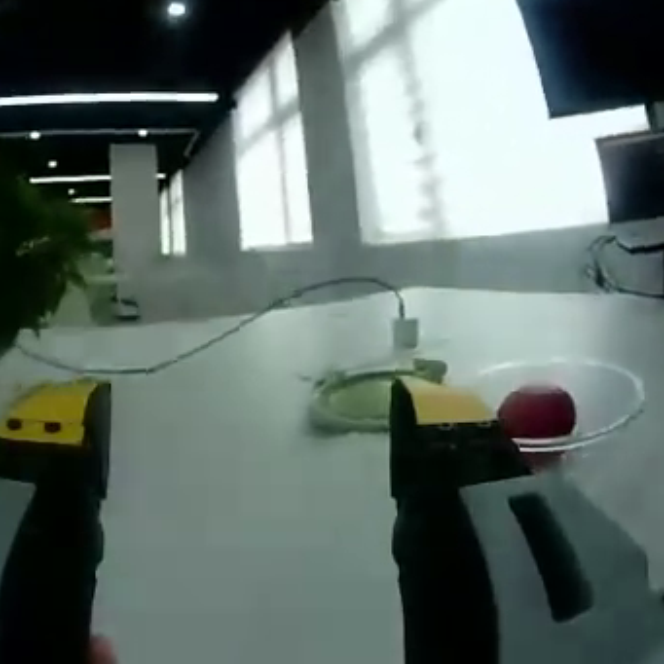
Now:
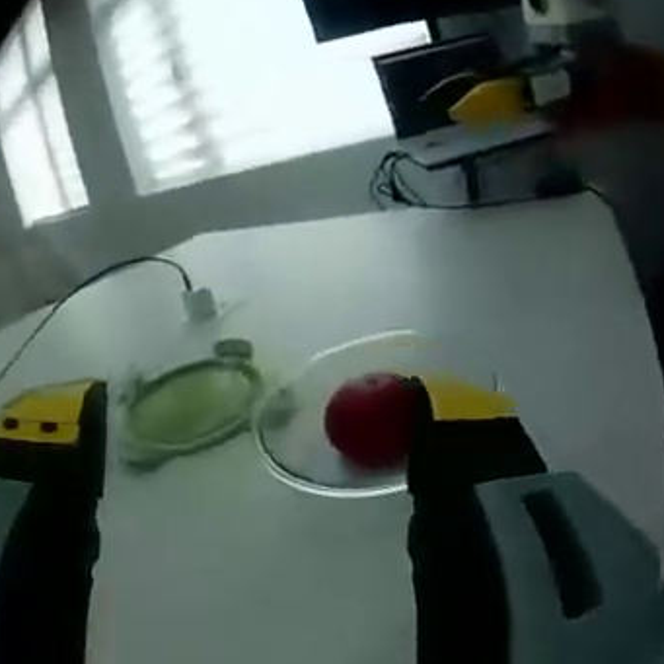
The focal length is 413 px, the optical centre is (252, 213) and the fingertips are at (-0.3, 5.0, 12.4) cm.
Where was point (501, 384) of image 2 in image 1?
[635, 423]
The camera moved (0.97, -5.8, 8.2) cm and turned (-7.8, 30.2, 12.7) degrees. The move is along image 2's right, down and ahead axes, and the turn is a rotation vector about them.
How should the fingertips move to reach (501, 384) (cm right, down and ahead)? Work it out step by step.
In image 1: (635, 423)
Lens distortion: too large to triangulate
Depth by eye ≈ 27.1 cm
Right of the camera ≈ 20.3 cm
Down from the camera ≈ 14.0 cm
From the fingertips = (right, down, depth) - fingertips = (20.3, 14.0, 27.1) - (-0.3, 5.0, 12.4) = (20.6, 9.0, 14.7) cm
Between the fingers? no
